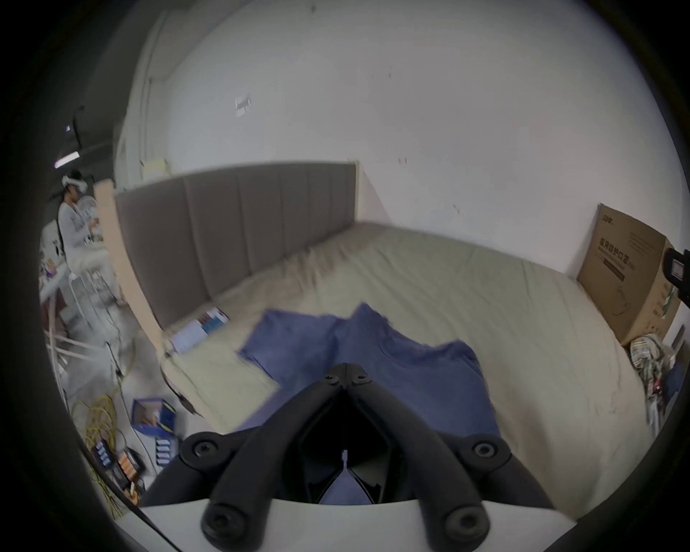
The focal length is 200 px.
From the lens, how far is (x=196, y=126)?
59.82 inches

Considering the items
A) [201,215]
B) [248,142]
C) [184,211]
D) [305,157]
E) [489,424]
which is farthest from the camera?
[248,142]

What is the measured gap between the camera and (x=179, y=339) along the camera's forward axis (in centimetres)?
34.0

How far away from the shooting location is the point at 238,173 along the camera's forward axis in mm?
451

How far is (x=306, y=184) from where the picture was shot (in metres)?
0.71

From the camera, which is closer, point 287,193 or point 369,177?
point 287,193

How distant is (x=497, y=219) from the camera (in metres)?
0.87

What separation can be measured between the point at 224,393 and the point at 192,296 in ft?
0.92

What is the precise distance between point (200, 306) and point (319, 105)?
4.311 feet

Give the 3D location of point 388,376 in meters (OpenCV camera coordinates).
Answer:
(0.075, 0.173, 0.322)

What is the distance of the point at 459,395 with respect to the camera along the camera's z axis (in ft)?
0.91

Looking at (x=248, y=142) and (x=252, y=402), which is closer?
(x=252, y=402)

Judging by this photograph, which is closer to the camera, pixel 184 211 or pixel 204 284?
pixel 184 211

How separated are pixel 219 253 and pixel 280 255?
254 millimetres

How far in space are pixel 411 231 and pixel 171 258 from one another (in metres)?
1.06

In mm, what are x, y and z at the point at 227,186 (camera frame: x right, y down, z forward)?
(-302, -231, 432)

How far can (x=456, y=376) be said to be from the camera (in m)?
0.31

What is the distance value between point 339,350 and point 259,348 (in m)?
0.15

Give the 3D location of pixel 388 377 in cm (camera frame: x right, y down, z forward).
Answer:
(7.4, 17.4, 32.0)

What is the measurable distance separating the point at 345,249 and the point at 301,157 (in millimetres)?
880

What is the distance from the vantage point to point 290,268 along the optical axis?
2.156 feet

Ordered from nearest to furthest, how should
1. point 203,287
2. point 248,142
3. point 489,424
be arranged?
1. point 489,424
2. point 203,287
3. point 248,142

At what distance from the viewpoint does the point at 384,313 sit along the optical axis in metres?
0.47
